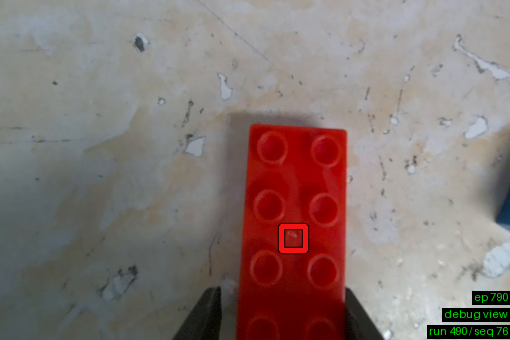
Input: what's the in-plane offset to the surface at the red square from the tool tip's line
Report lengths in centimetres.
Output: 0.3 to the right and 2.7 up
